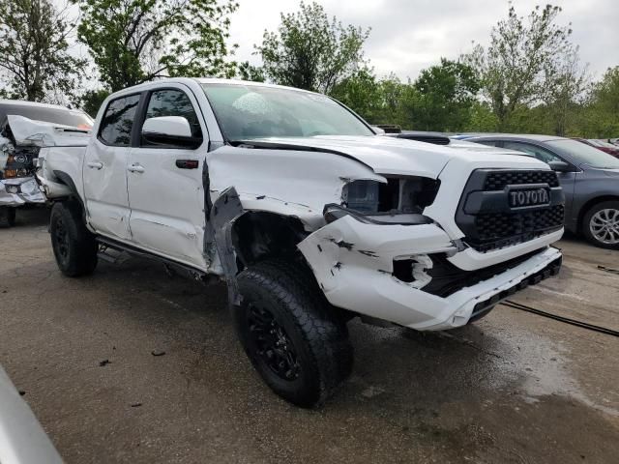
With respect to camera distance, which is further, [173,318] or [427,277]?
[173,318]

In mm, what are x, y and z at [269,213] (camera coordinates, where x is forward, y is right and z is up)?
(2516, -216, 101)

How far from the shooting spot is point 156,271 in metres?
5.29

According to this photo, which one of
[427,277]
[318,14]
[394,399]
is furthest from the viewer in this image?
[318,14]

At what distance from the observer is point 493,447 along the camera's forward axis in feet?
7.38

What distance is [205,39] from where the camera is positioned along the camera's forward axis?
23.0 metres

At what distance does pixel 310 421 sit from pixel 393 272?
94 centimetres

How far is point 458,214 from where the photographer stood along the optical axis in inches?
86.7

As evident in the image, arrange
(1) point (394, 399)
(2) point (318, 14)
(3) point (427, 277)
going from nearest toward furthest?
(3) point (427, 277) → (1) point (394, 399) → (2) point (318, 14)

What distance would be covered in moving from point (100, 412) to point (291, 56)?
27.1 m

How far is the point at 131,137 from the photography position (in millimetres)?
3857

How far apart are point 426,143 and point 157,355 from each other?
2254 millimetres

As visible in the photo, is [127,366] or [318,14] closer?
[127,366]

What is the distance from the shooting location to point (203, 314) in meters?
3.95

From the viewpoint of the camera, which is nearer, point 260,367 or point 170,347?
point 260,367

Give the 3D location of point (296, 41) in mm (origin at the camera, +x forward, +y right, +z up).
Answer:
(26922, -751, 10989)

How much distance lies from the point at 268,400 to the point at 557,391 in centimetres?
170

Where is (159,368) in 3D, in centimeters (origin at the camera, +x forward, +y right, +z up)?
(302, -97, -88)

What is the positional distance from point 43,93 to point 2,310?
21562 millimetres

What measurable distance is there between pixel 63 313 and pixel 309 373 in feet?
8.62

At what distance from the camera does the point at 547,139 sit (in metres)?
7.23

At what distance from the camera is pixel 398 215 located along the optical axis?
7.22ft

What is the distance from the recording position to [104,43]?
2025 cm
